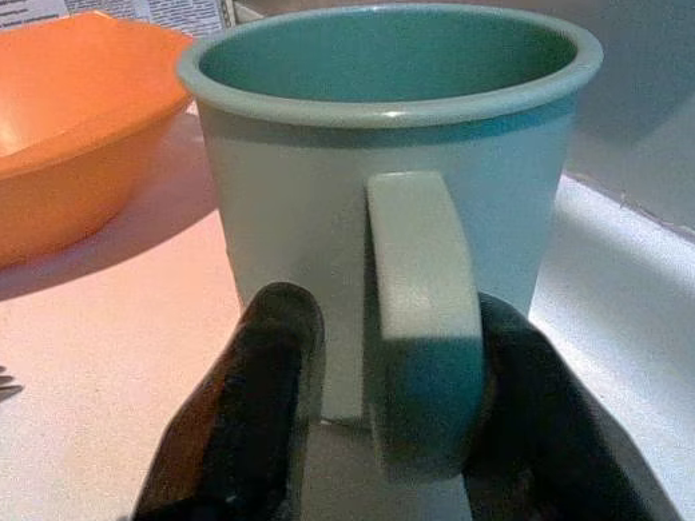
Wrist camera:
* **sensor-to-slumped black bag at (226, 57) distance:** not in view
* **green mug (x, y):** (385, 186)
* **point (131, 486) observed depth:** 4.8 inches
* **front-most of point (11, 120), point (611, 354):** point (611, 354)
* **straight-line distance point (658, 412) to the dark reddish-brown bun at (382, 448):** no dark reddish-brown bun in this image
